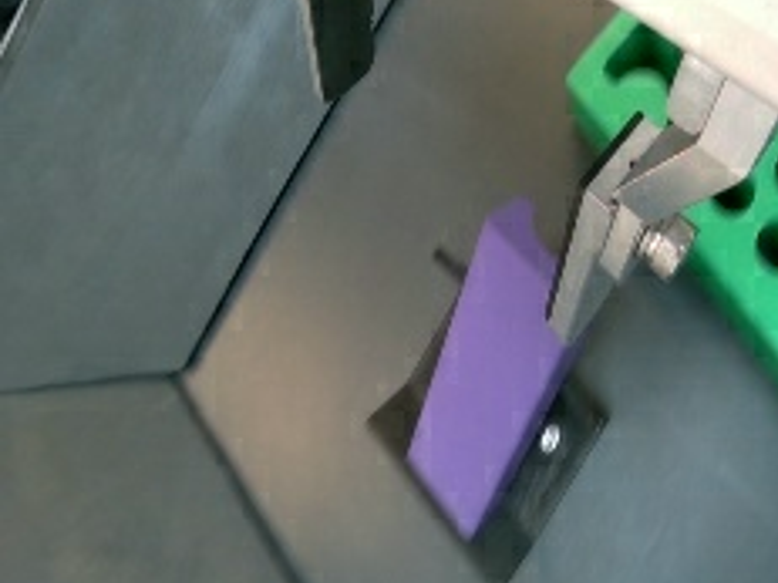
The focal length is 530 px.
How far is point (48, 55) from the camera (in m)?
0.39
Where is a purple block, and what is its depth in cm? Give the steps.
Location: (500, 365)
Edges: (452, 522), (544, 247)
Span in pixels = √((544 − 452)² + (522 − 247)²) = 290 px
True span ≈ 15.3 cm
Distance from the camera = focal length × true span ÷ span in pixels = 530 × 15.3 ÷ 290 = 28.0 cm
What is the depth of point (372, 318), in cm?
41.1
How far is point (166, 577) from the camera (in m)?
0.39
